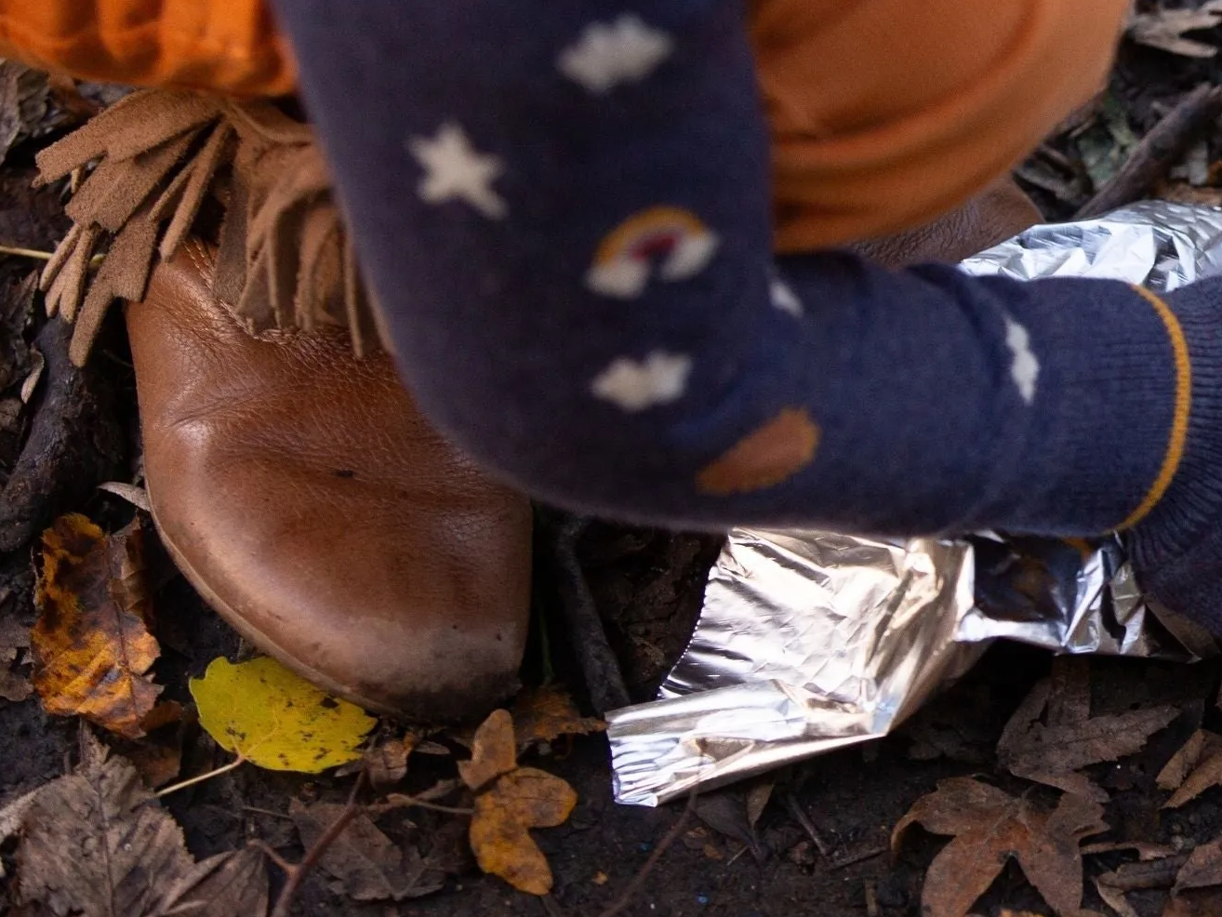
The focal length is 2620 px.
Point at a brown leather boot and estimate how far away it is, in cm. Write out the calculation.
Position in the image: (325, 505)
Opposite edges: (136, 304), (500, 698)
Apparent span = sqrt((500 - 136)^2 + (698 - 304)^2) = 536 px
Actual span: about 14.9 cm
Depth = focal length * actual span / apparent span = 2620 * 14.9 / 536 = 72.8 cm
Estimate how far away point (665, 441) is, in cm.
57.1
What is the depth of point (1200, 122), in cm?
87.8
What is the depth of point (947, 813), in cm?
70.7
